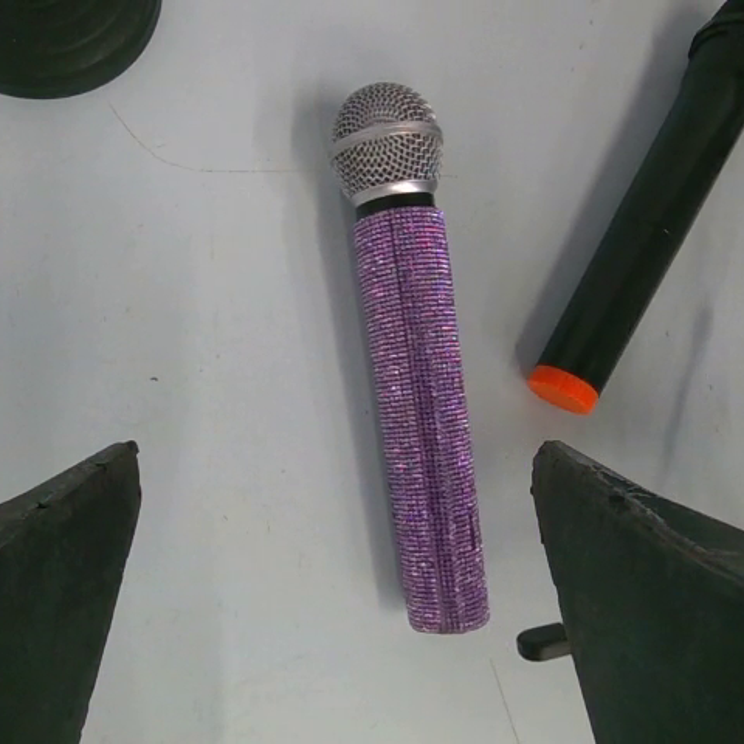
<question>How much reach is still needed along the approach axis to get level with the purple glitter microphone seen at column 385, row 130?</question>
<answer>approx. 6.8 inches</answer>
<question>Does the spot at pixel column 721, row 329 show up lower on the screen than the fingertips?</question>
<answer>no</answer>
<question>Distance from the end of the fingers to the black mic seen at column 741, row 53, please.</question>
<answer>approx. 12.6 inches</answer>
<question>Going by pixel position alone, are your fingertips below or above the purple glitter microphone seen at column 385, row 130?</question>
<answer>below</answer>
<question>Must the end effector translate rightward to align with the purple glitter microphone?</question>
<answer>yes</answer>
